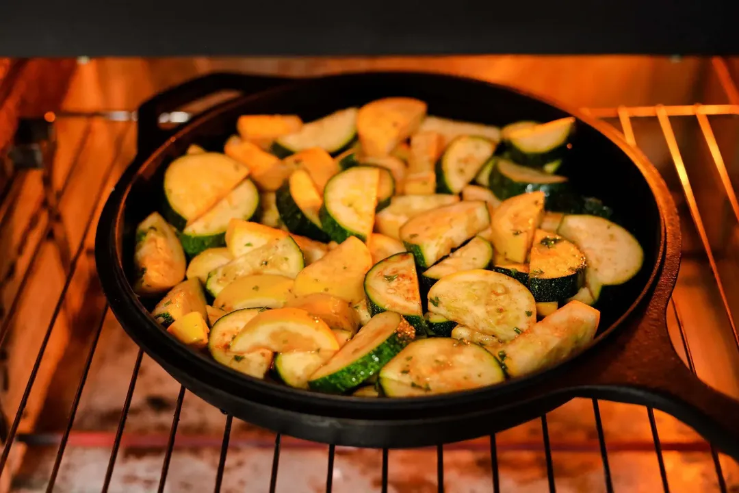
What's the depth to the skillet rim? -> 0.427 m
Compare the black skillet handle located at (191, 96) with the sliced zucchini located at (439, 368): which one is closer to the camera? -> The sliced zucchini
In this picture, how far from the camera is the vegetable pile? -> 0.547 m
How far off is pixel (18, 114) from whoever took this picture? -> 0.611 m
